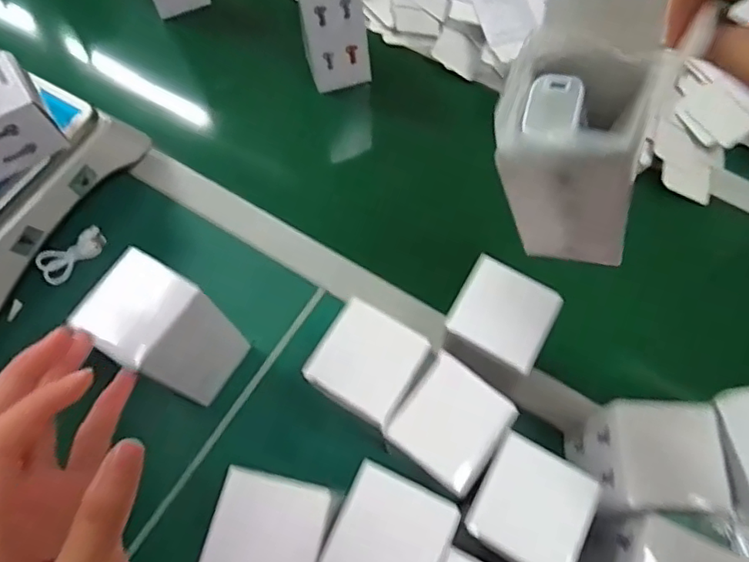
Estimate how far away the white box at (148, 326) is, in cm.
51.6
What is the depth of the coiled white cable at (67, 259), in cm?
63.8
